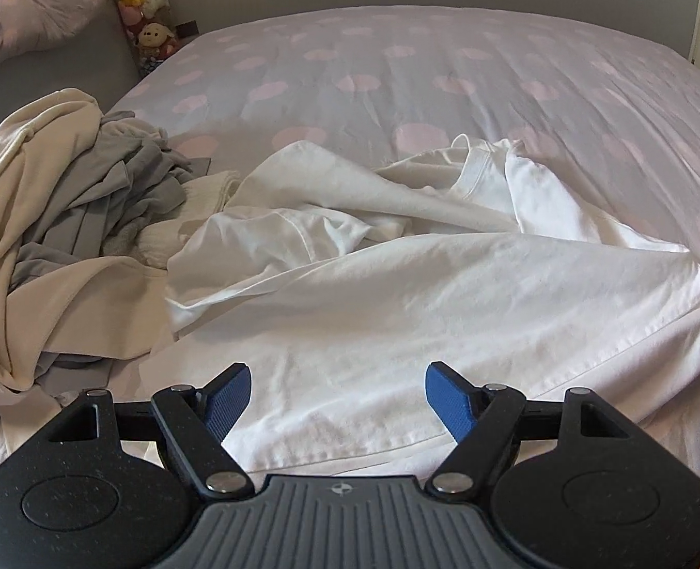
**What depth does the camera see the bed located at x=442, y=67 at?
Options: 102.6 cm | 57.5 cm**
57.5 cm

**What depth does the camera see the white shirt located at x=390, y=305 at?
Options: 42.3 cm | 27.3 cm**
27.3 cm

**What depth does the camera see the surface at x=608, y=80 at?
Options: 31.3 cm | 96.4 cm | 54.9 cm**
54.9 cm

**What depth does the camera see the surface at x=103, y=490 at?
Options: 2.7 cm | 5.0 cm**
5.0 cm

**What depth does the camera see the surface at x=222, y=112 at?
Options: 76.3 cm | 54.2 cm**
54.2 cm

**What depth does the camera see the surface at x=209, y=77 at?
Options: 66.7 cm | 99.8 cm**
66.7 cm

